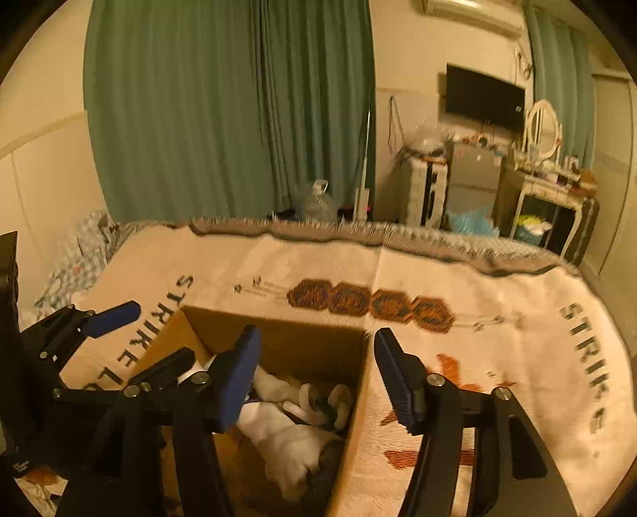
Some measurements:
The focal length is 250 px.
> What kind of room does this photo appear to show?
a bedroom
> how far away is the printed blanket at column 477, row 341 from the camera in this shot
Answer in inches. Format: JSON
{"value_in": 11.0}
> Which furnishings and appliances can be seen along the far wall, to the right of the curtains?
TV, air conditioner, mini fridge, vanity table, mirror
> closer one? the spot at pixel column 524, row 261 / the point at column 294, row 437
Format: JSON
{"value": "point at column 294, row 437"}
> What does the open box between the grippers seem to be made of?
cardboard
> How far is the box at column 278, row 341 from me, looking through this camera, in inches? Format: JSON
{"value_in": 9.5}
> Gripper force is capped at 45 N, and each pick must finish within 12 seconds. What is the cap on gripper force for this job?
45 N
